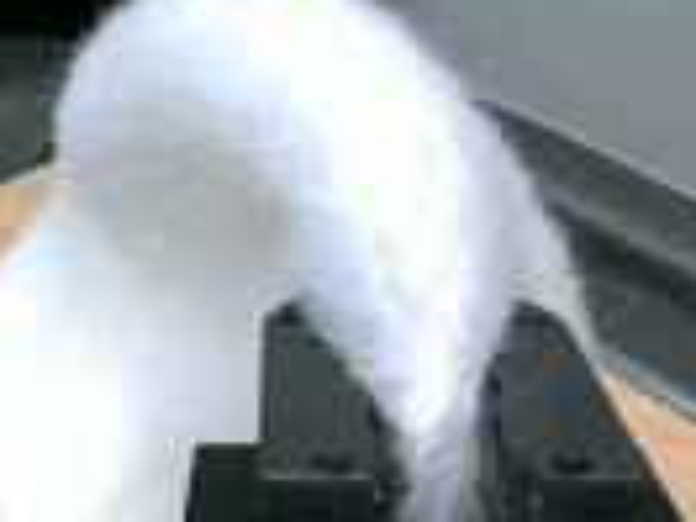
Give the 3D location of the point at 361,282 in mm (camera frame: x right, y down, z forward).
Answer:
(1, 2, 102)

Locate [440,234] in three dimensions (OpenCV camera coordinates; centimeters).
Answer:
(0.8, -0.2, 10.5)

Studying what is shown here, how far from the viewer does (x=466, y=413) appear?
0.094 metres

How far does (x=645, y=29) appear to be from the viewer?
1.458m

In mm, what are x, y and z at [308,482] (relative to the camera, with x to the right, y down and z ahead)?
(-3, 15, 79)

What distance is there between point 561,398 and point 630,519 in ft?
0.047

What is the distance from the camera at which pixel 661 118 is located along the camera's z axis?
1.503 meters

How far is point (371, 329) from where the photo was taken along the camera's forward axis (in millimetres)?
98

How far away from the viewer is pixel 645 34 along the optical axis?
4.801 feet

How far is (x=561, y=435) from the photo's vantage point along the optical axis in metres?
0.084

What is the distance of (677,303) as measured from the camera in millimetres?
1459

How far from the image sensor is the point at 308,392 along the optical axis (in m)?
0.092

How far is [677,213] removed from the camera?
1.542 m
